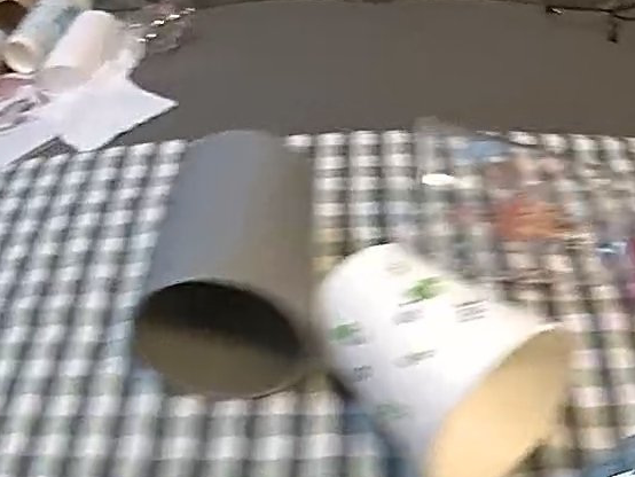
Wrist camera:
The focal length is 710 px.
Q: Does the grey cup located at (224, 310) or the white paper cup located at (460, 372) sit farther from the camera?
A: The more distant is the grey cup.
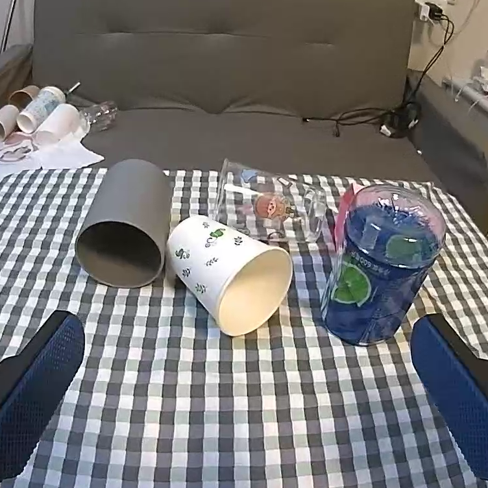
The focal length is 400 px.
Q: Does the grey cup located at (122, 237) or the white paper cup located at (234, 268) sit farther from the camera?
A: The more distant is the grey cup.
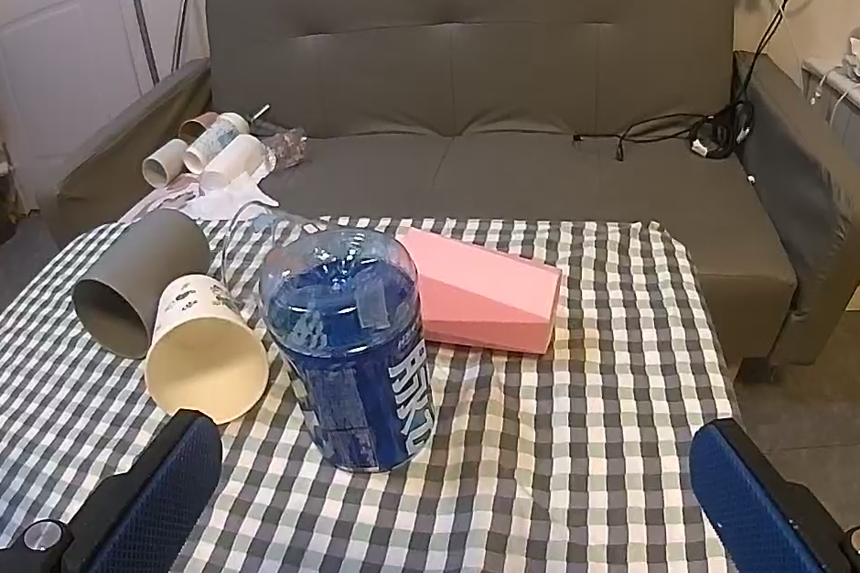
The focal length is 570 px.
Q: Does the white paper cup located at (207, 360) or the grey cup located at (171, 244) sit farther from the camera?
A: The more distant is the grey cup.
